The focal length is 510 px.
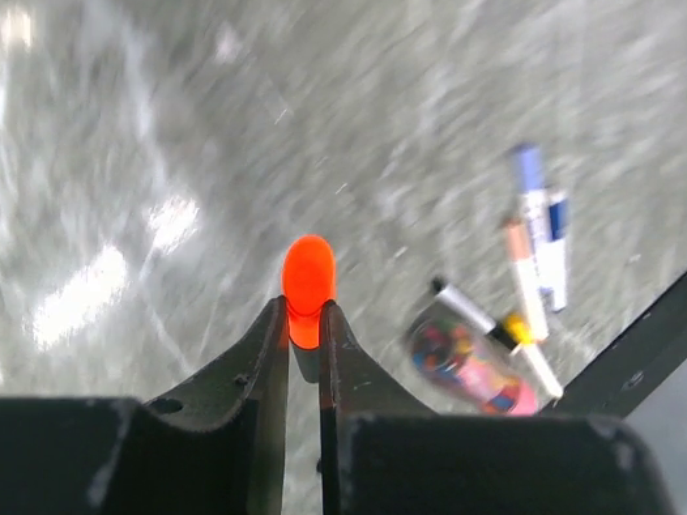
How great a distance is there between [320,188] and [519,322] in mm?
208

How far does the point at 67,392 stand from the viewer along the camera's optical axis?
0.27m

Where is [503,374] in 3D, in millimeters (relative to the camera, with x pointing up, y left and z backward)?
(-83, -114, -367)

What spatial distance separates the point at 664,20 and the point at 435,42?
185mm

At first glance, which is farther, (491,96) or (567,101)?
(567,101)

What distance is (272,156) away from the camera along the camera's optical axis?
263 mm

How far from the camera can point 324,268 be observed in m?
0.15

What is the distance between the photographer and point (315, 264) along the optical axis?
5.88 inches

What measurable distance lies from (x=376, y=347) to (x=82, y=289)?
189 mm

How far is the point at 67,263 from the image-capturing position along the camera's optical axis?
0.24 meters

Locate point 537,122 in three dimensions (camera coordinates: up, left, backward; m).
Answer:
(0.088, -0.126, -0.334)

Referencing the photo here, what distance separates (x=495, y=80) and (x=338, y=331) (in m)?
0.24

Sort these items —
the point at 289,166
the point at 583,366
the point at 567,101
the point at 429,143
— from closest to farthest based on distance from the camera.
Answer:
the point at 289,166 → the point at 429,143 → the point at 567,101 → the point at 583,366

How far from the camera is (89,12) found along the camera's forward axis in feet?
0.67

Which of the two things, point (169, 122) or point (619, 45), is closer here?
point (169, 122)

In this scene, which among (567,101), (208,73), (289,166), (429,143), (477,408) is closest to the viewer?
(208,73)

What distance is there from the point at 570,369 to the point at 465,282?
0.18 m

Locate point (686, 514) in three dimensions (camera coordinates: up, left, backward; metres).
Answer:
(-0.384, -0.513, -0.777)

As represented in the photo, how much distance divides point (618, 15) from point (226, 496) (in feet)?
1.24

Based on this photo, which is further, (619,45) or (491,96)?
(619,45)

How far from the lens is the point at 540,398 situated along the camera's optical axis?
46.9 centimetres

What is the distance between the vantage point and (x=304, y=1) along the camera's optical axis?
23.9 centimetres

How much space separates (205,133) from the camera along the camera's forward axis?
24.4 cm
